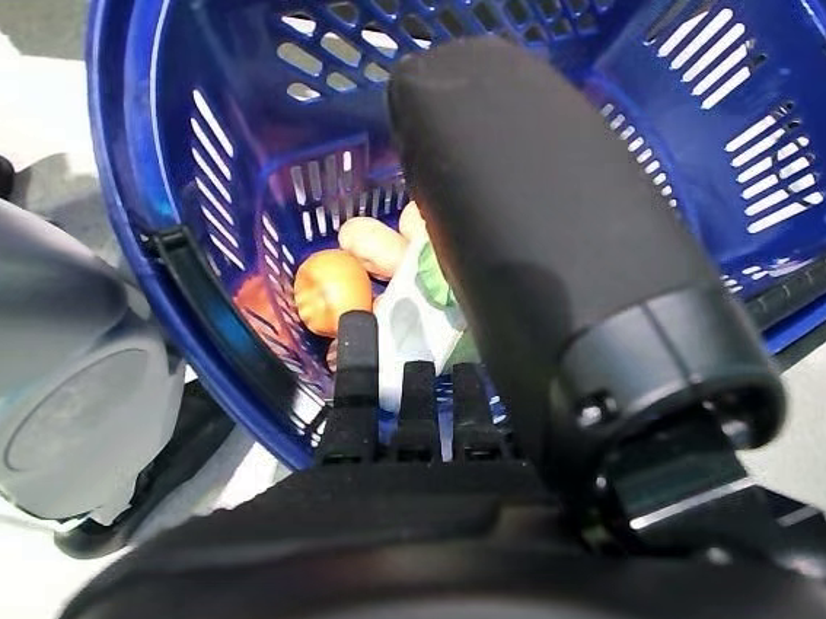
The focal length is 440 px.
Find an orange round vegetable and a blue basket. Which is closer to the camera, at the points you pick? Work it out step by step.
Orange round vegetable: at (334, 284), depth: about 40.0 cm
Blue basket: at (767, 115), depth: about 34.9 cm
Comparison: 34.9 < 40.0
Answer: blue basket
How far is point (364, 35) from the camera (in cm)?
29.6
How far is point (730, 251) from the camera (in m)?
0.404
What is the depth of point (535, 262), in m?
0.062
